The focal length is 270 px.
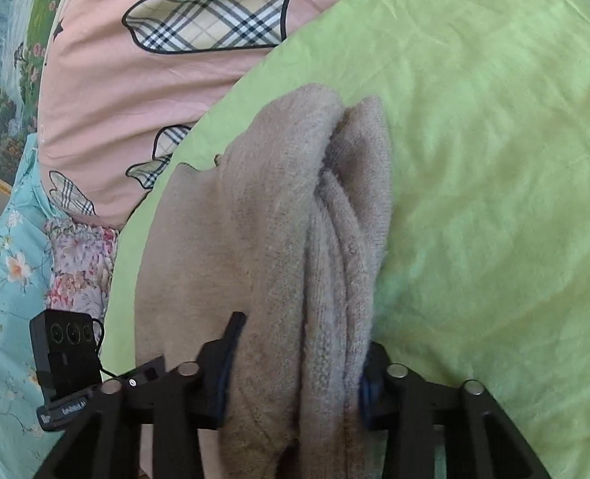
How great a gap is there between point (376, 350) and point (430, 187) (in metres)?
0.08

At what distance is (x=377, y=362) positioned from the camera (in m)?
0.08

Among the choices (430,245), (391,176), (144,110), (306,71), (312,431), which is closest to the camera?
(312,431)

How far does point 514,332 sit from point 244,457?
0.326 ft

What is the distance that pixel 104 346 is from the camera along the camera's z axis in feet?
1.68

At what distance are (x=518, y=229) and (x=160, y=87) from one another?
0.41 meters

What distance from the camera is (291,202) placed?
3.66 inches

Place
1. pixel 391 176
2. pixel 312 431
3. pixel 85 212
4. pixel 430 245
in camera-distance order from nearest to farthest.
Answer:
pixel 312 431
pixel 430 245
pixel 391 176
pixel 85 212

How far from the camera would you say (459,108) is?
0.347 feet

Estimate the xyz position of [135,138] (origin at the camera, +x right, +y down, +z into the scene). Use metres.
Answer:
(-0.275, -0.179, 0.380)

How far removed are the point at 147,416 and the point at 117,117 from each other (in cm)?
44.6

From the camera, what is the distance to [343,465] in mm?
62

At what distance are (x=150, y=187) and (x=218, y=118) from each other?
0.896 feet

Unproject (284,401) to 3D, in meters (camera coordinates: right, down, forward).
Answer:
(-0.003, 0.050, 0.071)

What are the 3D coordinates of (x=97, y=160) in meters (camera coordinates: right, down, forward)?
(-0.383, -0.160, 0.399)

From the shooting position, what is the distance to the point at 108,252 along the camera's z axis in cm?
64.6

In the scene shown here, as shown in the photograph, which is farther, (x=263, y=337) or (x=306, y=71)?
(x=306, y=71)

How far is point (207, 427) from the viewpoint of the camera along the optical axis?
2.52 inches

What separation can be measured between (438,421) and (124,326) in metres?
0.51

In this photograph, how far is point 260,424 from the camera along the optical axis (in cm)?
6.8

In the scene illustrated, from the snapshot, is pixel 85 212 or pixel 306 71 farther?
pixel 85 212

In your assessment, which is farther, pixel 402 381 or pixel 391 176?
pixel 391 176

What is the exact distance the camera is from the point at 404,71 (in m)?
0.13
